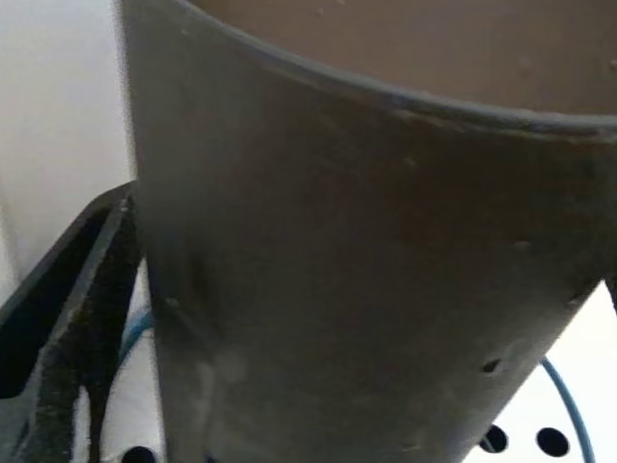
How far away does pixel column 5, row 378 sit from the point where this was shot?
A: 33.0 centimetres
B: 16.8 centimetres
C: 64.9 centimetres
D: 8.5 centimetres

D: 8.5 centimetres

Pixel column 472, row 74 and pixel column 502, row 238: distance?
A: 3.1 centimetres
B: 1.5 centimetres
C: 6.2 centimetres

C: 6.2 centimetres

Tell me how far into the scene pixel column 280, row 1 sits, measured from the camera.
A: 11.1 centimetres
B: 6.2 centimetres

A: 11.1 centimetres

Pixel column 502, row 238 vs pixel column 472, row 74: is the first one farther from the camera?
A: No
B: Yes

A: No

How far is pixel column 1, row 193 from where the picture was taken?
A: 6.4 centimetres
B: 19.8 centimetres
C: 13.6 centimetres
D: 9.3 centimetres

D: 9.3 centimetres

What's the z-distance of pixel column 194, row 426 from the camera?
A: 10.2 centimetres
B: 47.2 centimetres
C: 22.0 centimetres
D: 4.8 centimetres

A: 10.2 centimetres

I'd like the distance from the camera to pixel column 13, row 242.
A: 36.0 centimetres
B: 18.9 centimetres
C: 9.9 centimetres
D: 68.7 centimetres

C: 9.9 centimetres

